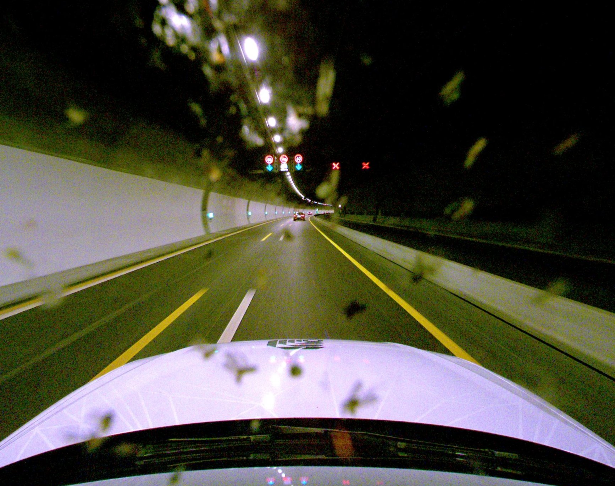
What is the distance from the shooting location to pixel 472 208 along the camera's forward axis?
67.9 feet

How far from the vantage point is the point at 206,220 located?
79.2 feet

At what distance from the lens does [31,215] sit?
8.13 m

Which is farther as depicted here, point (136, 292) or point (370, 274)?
point (370, 274)

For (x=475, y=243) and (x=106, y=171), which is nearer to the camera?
(x=106, y=171)

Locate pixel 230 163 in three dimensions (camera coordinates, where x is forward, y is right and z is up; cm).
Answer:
(2473, -578, 582)

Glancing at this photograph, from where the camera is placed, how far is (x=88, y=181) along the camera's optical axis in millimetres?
10195

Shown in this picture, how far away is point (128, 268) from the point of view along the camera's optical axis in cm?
937

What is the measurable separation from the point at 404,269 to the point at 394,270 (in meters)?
0.40

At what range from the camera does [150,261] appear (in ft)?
35.3

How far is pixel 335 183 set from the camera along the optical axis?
65238mm

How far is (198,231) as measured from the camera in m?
21.6

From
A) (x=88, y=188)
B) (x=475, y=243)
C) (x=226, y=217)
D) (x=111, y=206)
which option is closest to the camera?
(x=88, y=188)

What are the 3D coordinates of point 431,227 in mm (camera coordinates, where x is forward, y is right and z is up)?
(26226, 9208, 1215)

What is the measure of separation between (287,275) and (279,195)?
66.3 metres

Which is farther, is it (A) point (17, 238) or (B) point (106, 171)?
(B) point (106, 171)

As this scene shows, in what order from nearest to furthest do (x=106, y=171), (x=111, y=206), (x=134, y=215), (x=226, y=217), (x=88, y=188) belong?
(x=88, y=188)
(x=106, y=171)
(x=111, y=206)
(x=134, y=215)
(x=226, y=217)

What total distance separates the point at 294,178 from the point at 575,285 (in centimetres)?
5886

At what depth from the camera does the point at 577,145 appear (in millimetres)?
12350

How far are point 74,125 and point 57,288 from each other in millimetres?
4489

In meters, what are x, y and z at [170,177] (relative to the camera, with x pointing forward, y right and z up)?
(16.32, -6.76, 3.19)

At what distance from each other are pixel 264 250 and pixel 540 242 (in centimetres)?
1108

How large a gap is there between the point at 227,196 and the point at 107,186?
19146 millimetres
